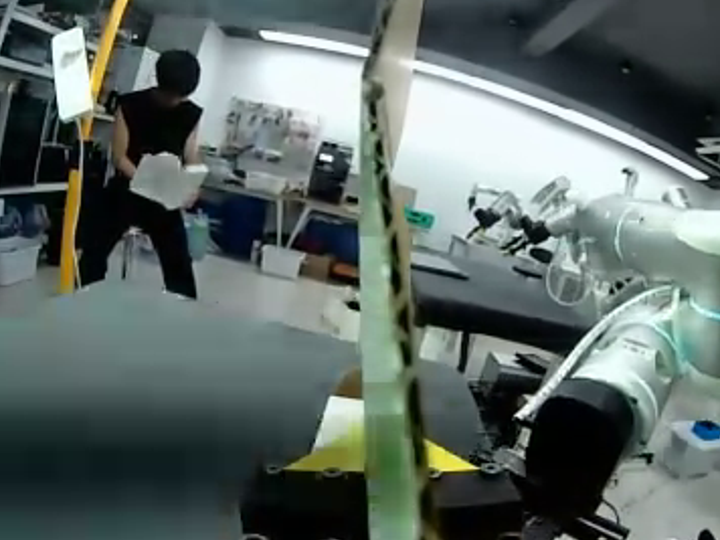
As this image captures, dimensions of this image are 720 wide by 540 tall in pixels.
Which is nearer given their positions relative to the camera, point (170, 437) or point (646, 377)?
point (646, 377)

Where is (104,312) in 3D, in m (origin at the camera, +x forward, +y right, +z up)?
(0.570, -0.393, -0.064)

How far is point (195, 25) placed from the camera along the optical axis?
4147 mm

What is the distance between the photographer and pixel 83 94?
0.817 m

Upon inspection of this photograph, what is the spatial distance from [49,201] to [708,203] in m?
7.893

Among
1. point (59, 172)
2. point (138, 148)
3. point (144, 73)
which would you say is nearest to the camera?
point (138, 148)

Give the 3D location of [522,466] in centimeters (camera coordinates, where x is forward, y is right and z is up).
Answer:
(27.1, 11.7, -14.3)

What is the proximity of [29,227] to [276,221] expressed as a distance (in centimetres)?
253.0

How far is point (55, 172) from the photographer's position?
2.796 m

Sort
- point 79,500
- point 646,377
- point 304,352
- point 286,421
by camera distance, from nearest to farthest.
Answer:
point 79,500, point 646,377, point 286,421, point 304,352

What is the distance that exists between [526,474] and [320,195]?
432.1cm

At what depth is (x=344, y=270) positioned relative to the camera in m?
4.285

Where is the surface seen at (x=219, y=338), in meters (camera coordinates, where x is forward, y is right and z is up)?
(0.605, -0.209, -0.101)

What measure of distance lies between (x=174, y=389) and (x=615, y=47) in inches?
195.58

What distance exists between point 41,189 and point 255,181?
90.72 inches

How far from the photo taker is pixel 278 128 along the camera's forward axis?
15.469ft

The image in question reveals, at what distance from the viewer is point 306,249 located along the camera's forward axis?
14.781 feet

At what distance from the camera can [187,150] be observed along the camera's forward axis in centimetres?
170.1

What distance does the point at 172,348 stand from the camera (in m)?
0.529

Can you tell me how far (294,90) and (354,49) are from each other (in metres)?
0.864

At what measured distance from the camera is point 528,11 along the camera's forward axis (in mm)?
3583

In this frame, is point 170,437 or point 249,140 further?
point 249,140

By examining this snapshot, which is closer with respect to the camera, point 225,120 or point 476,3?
point 476,3
